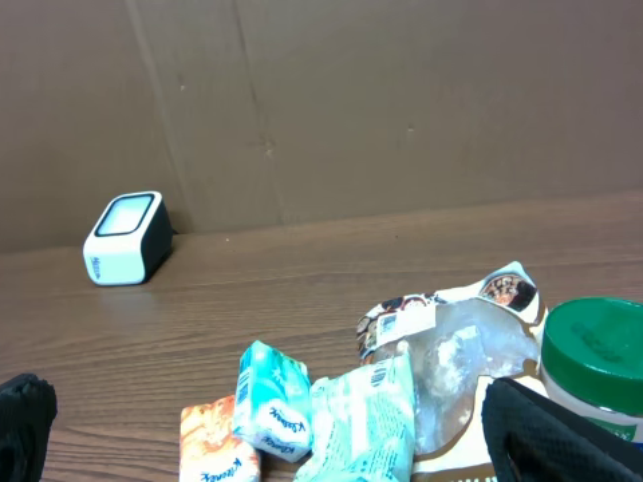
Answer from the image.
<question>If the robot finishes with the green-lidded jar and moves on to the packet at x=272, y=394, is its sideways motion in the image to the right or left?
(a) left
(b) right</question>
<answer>(a) left</answer>
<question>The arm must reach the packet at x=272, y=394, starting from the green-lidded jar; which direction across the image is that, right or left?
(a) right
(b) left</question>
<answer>(b) left</answer>
